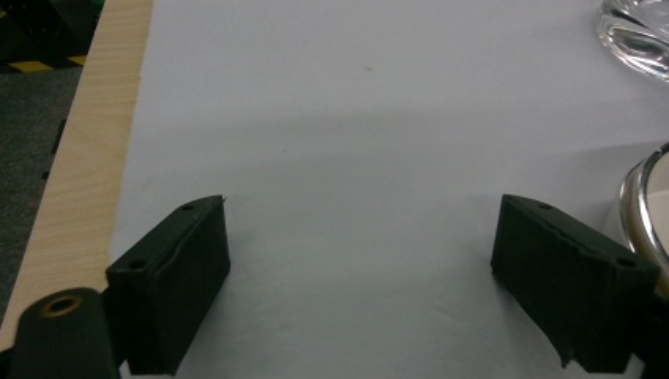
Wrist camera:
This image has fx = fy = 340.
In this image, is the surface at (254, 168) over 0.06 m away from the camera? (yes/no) yes
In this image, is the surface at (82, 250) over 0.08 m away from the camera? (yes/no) yes
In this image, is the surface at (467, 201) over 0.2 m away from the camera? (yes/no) no
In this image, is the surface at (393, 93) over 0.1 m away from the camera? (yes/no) yes
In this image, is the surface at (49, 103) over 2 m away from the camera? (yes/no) no
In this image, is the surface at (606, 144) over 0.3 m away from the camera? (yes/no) no
